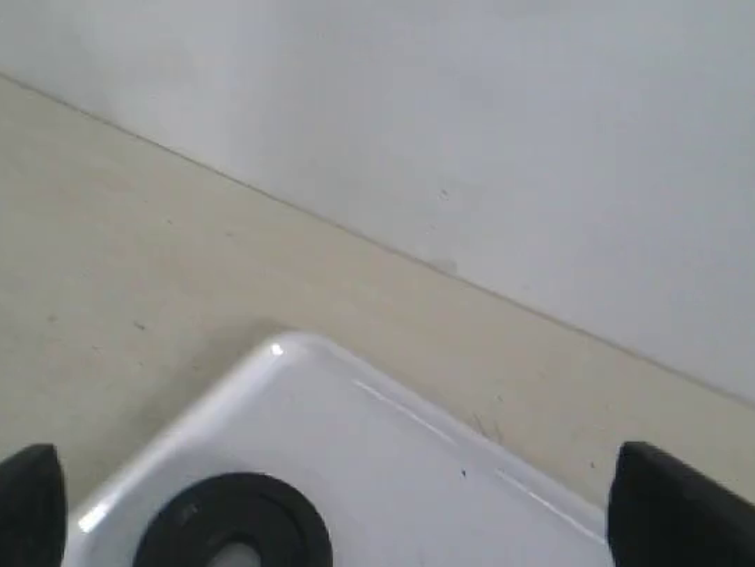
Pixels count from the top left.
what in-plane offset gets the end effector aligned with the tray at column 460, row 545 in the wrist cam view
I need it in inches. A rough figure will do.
right by 2; down by 7
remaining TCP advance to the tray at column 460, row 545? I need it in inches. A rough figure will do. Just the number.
7
